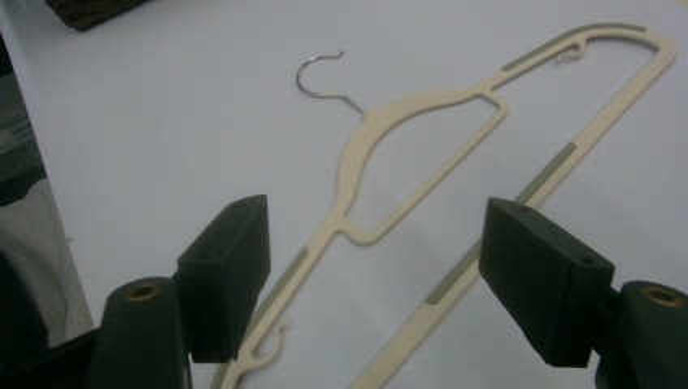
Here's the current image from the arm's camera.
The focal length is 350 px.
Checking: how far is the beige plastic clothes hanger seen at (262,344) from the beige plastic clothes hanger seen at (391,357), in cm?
7.0 centimetres

